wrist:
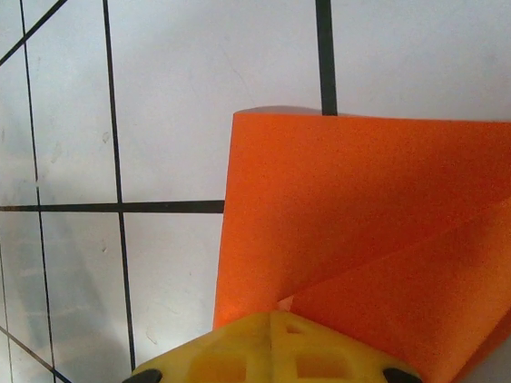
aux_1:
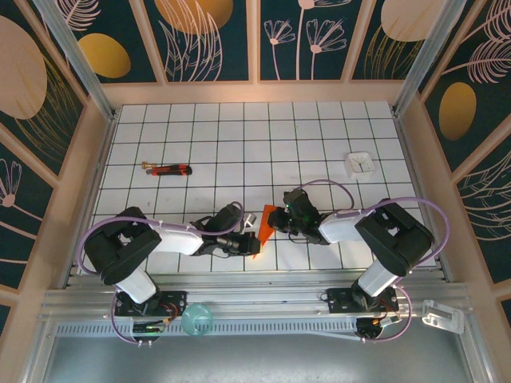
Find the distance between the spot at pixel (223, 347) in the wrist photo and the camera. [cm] 7.1 cm
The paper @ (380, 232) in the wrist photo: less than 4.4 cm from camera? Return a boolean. False
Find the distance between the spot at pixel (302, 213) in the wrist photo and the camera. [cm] 8.2 cm
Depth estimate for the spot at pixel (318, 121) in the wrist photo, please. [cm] 8.0 cm
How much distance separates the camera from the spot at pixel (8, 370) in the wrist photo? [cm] 29.3 cm
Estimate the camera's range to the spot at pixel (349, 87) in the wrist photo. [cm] 7.8 cm
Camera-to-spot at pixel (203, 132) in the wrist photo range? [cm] 11.1 cm
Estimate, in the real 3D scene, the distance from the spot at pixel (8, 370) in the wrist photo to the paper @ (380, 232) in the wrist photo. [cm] 34.9 cm
